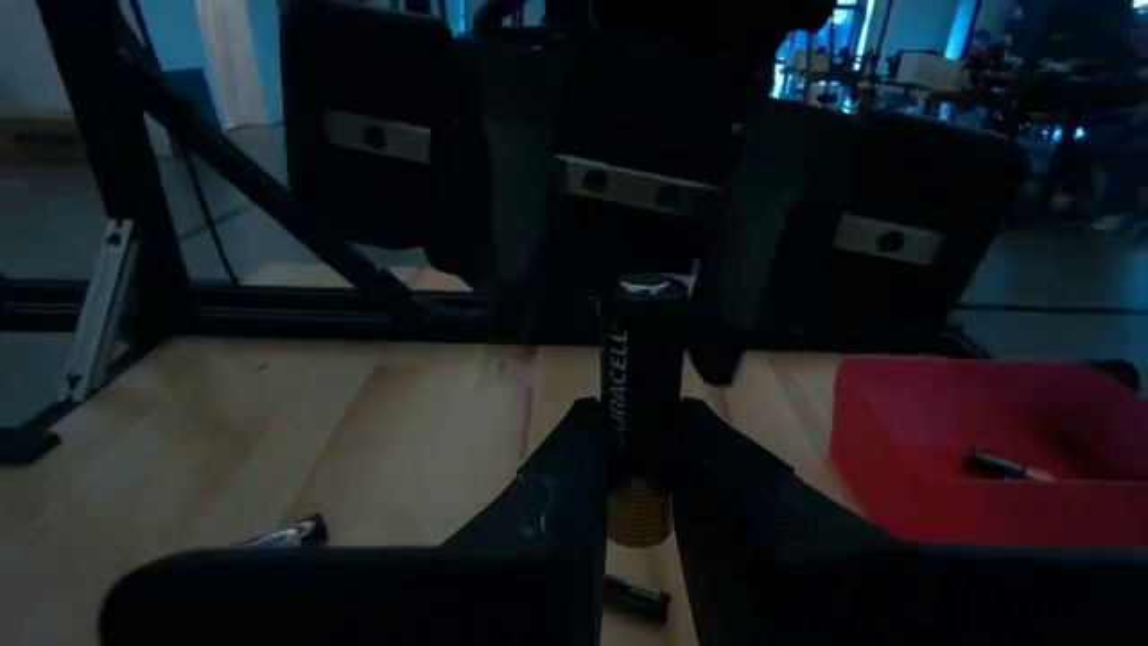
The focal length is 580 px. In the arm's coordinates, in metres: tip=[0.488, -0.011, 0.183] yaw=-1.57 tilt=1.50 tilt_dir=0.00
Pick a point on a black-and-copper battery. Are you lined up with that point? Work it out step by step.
Black-and-copper battery: at (632, 395)
Where the gripper would land, going straight down: (635, 423)
Offset right in the image: about -0.002 m
Offset up in the image: about -0.008 m (measured in the arm's xy plane; from this camera angle, the point appears above the landing spot)
Image right, in the arm's axes = (cos(yaw), sin(yaw)) = (cos(-1.57), sin(-1.57)) = (0.001, -1.000)
Image up, in the arm's axes = (-sin(yaw), cos(yaw)) = (1.000, 0.001)
Move = offset right * image right + offset up * image up = -0.002 * (0.001, -1.000) + (-0.008) * (1.000, 0.001) = (-0.008, 0.002) m
Target = tip + move = (0.488, -0.011) + (-0.008, 0.002) = (0.480, -0.009) m
Distance to move = sqrt((-0.008)^2 + 0.002^2) = 0.008 m
Lined up (within 0.02 m)? 0.008 < 0.02, so yes
